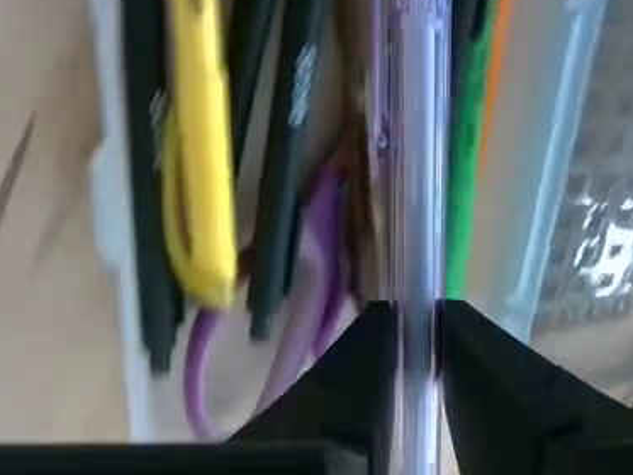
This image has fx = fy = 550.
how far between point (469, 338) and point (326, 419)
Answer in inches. 1.3in
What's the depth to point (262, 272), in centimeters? 15.1cm
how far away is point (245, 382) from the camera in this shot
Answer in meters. 0.184m
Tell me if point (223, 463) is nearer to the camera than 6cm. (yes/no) yes
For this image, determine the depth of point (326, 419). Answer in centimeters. 6.2cm
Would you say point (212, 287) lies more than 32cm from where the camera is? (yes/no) no
